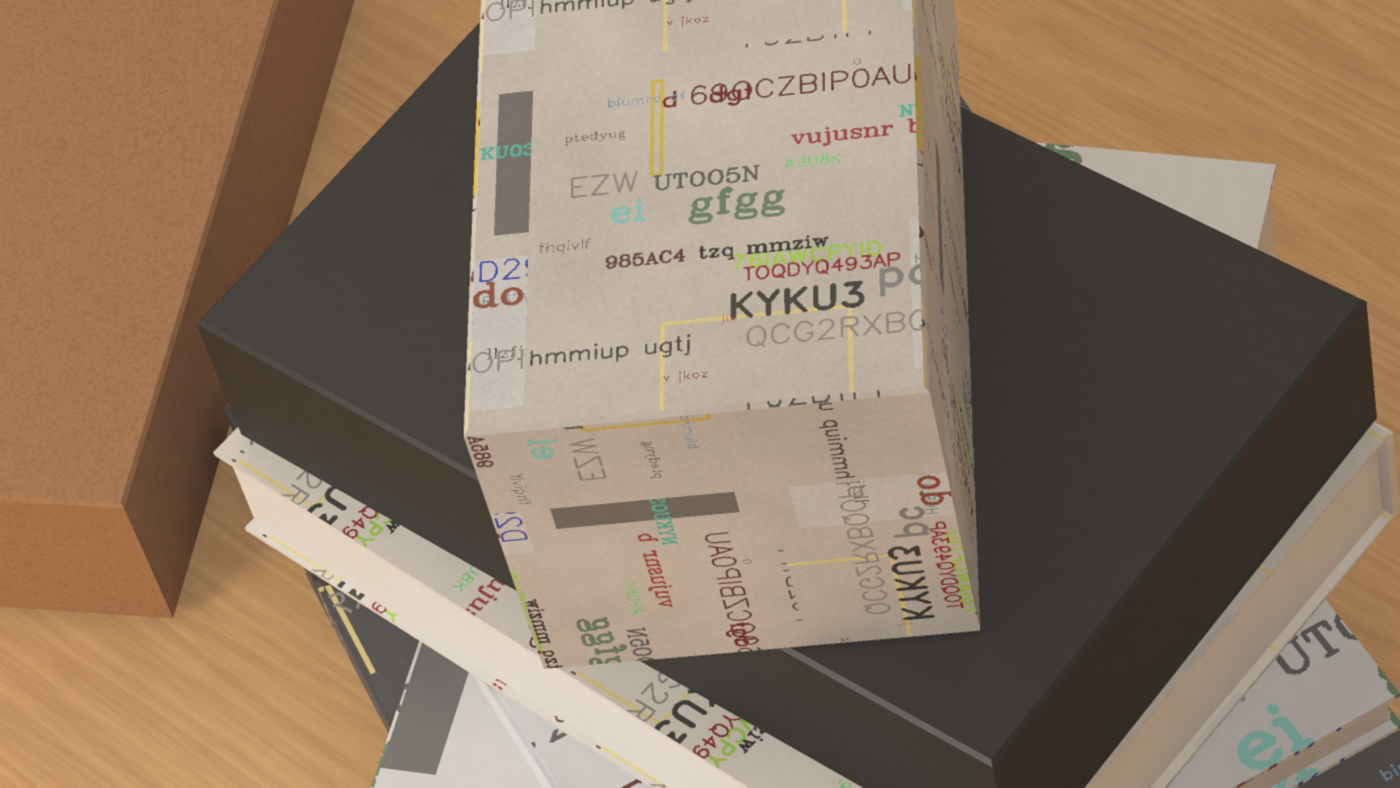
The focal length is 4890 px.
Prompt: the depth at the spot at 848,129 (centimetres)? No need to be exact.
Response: Approx. 79 cm

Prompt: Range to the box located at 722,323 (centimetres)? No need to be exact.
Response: Approx. 77 cm

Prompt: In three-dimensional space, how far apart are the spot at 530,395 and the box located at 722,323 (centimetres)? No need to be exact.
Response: Approx. 3 cm

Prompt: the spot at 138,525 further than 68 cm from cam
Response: Yes

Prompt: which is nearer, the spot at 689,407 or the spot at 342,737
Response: The spot at 689,407

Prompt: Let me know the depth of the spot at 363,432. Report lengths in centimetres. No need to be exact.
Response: Approx. 86 cm

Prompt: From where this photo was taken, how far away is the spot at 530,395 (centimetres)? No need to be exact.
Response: Approx. 76 cm

